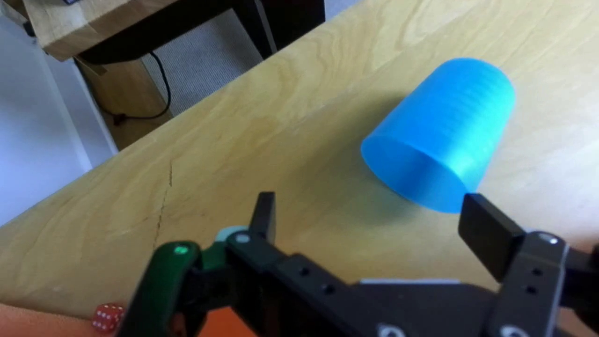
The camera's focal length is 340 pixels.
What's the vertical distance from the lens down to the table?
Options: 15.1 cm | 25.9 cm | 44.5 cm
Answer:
25.9 cm
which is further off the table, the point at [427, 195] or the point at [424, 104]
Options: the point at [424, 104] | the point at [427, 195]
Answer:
the point at [424, 104]
